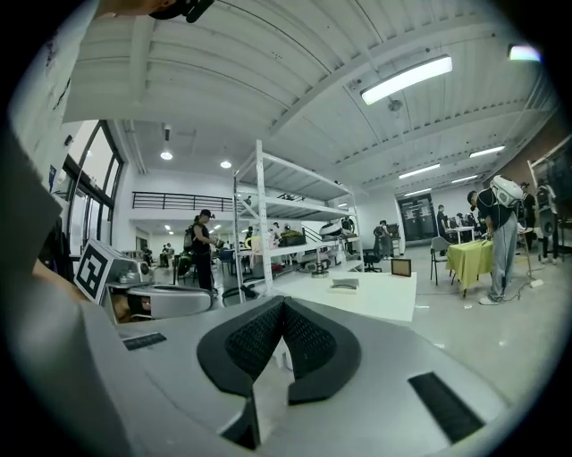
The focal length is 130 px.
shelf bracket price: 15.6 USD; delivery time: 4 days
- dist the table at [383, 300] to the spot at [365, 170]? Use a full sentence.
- A string stretched from the table at [383, 300] to the spot at [365, 170] would measure 4.02m.
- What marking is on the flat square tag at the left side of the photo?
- A black and white square code pattern
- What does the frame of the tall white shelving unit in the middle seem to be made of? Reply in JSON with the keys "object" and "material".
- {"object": "shelving unit frame", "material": "metal"}
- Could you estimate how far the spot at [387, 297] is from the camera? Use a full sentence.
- The spot at [387, 297] lies at roughly 0.50m from the camera.
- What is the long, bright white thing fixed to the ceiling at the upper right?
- It is a ceiling light.
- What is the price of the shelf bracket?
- The shelf bracket costs 15.6 USD.
